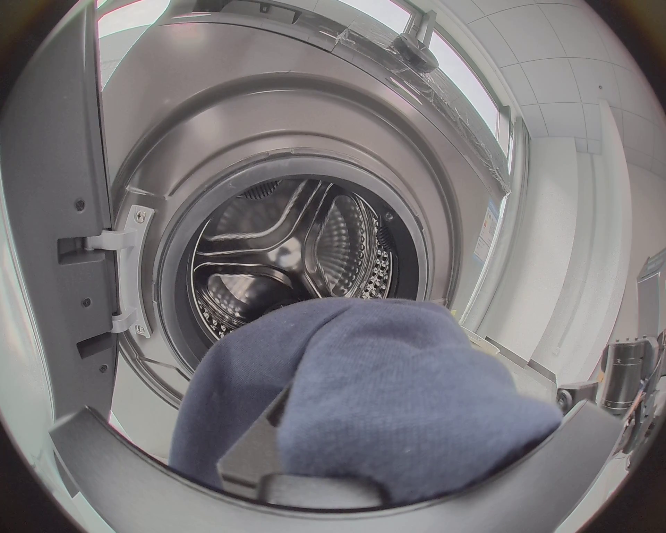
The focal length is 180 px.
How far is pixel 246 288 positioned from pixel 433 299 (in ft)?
1.369

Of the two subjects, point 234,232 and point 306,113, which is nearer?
point 306,113

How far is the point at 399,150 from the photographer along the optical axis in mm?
164

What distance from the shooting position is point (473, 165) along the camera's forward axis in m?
0.198

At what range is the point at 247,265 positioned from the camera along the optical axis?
414 mm

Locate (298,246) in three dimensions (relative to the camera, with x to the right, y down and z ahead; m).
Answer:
(-0.084, -0.047, 0.435)

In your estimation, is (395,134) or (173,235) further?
(395,134)

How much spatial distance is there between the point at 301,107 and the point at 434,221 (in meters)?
0.196

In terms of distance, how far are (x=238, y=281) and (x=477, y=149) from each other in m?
0.547

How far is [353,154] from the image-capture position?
152 mm

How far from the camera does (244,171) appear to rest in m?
0.122

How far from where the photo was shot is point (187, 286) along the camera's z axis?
16.2 cm

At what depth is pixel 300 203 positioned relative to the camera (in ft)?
1.384

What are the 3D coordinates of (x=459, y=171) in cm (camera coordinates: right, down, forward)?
(17.0, -12.6, 19.2)

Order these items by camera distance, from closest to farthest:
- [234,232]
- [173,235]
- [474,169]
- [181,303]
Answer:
[173,235] < [181,303] < [474,169] < [234,232]

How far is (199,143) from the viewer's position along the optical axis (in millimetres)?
105

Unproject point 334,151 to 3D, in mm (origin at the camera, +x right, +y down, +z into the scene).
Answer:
(2, -103, 145)

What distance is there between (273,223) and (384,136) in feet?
1.057

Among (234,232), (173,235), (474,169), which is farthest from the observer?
(234,232)

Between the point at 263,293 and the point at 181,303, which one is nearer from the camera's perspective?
the point at 181,303

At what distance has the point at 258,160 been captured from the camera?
124 millimetres

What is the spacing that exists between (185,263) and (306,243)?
12.44 inches

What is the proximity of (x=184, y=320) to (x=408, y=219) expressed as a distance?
267mm
